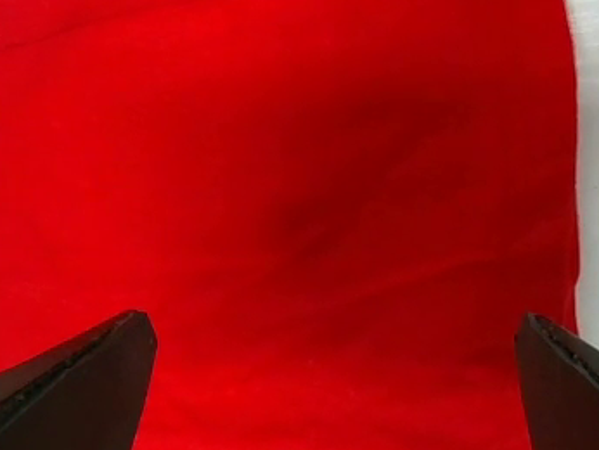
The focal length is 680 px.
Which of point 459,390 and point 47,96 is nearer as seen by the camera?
point 47,96

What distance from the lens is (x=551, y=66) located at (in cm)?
17.1

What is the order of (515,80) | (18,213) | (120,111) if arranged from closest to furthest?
(515,80) → (120,111) → (18,213)

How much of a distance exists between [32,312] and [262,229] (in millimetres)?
90

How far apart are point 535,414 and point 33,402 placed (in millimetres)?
92

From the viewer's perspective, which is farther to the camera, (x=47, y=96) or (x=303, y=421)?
(x=303, y=421)

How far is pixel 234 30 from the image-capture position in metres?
0.18

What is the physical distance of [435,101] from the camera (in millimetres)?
181

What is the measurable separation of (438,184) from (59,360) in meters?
0.12

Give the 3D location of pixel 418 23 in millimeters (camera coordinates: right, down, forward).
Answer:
(30, -51, 173)

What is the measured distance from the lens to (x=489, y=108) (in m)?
0.18

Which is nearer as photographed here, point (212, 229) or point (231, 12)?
point (231, 12)

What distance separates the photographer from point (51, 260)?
22.6cm

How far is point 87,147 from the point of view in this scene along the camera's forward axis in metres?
0.21

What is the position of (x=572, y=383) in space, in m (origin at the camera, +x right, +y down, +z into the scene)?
(0.046, 0.027, 0.109)

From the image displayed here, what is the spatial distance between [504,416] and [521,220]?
0.243ft

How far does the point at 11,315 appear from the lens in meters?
0.24

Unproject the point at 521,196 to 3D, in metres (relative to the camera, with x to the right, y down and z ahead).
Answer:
(0.063, -0.008, 0.188)

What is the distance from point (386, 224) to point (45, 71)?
10.5 centimetres

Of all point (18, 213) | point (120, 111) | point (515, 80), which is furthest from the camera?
point (18, 213)

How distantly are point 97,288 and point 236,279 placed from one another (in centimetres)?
4.7

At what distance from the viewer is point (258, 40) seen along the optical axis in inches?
7.20

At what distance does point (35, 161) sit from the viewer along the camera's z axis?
0.21 metres
